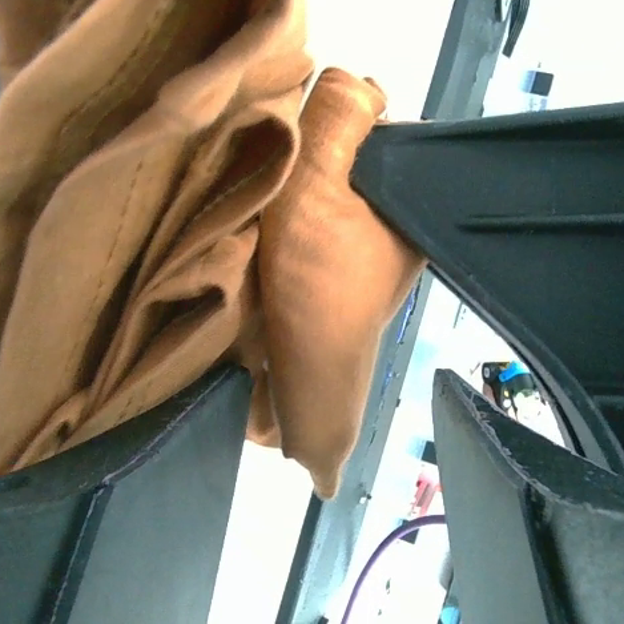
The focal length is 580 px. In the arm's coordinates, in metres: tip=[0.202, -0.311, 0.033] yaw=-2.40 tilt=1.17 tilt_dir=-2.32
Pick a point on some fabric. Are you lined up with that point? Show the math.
Fabric: at (172, 248)
Where the gripper would land if it went straight down: (239, 343)
Gap right in the picture ≈ -0.018 m
Gap up in the picture ≈ 0.050 m
Picture right, in the arm's axes = (cos(yaw), sin(yaw)) = (cos(-2.40), sin(-2.40)) = (-0.737, -0.675)
Picture up, in the arm's axes = (-sin(yaw), cos(yaw)) = (0.675, -0.737)
Move = gap right × picture right + gap up × picture up = -0.018 × (-0.737, -0.675) + 0.050 × (0.675, -0.737) = (0.047, -0.025) m
New position = tip + move = (0.202, -0.311) + (0.047, -0.025) = (0.249, -0.336) m
Length of the move = √(0.047² + (-0.025)²) = 0.053 m
Lined up (within 0.02 m)? 0.053 ≥ 0.02, so no
